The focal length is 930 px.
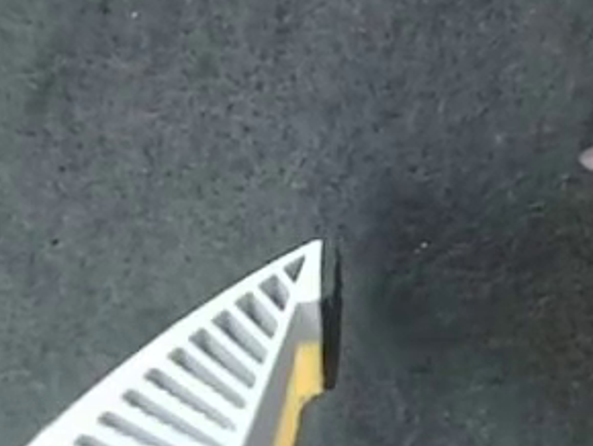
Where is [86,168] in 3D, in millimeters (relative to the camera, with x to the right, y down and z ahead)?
(-29, -8, 134)

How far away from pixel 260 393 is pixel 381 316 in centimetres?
3.3

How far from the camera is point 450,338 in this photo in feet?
0.416

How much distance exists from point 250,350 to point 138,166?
0.037 m

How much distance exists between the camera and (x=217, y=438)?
0.094m

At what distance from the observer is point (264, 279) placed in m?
0.113

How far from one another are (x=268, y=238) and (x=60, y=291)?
3.2 cm

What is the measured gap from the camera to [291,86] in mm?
126

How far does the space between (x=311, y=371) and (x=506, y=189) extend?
35 millimetres

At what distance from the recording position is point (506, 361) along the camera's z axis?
0.126 metres

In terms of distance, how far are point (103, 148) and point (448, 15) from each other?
0.170 ft

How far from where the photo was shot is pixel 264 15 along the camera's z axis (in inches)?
4.91

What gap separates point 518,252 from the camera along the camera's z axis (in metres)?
0.123

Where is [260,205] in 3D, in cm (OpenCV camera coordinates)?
(-0.5, -0.2, 12.9)

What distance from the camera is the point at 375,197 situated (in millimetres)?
126

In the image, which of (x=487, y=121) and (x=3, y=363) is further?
(x=3, y=363)

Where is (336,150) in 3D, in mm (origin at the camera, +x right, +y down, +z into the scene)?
(5, -10, 126)

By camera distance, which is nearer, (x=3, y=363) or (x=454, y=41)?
(x=454, y=41)

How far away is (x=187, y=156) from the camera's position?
13.1 centimetres

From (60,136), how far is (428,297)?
2.22 inches

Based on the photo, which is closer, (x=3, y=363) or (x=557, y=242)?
(x=557, y=242)
